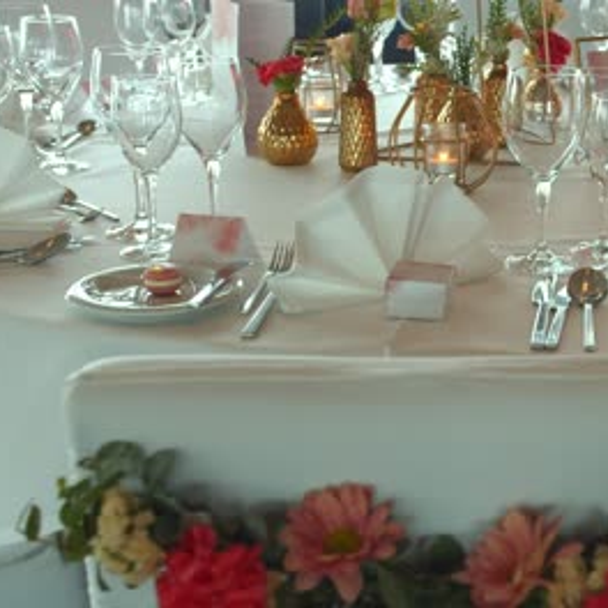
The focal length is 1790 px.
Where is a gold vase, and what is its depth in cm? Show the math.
Location: (358, 127)
Opposite edges: (355, 169), (358, 81)
Size in pixels = √((358 - 355)² + (169 - 81)²) = 88 px
Real size ≈ 11.2 cm
Distance from the camera = focal length × real size / size in pixels = 1790 × 11.2 / 88 = 227.8 cm
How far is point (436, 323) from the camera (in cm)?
171.4
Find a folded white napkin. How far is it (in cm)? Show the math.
Location: (381, 238)
Opposite edges: (272, 279), (480, 210)
Size in pixels = √((480 - 272)² + (279 - 210)²) = 219 px
Real size ≈ 22.1 cm
Distance from the camera = focal length × real size / size in pixels = 1790 × 22.1 / 219 = 180.6 cm
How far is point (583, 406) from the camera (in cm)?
126.8
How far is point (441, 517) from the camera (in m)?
1.29
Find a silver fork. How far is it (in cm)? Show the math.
Location: (268, 298)
Opposite edges: (247, 339), (293, 245)
Size in pixels = √((293 - 247)² + (339 - 245)²) = 105 px
Real size ≈ 9.9 cm
Distance from the camera = focal length × real size / size in pixels = 1790 × 9.9 / 105 = 168.8 cm
